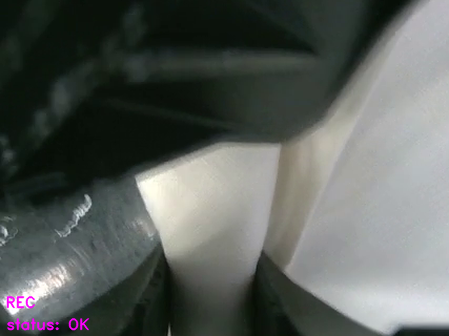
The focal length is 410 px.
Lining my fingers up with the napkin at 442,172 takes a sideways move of 75 mm to the right.
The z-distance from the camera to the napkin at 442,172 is 132 mm.
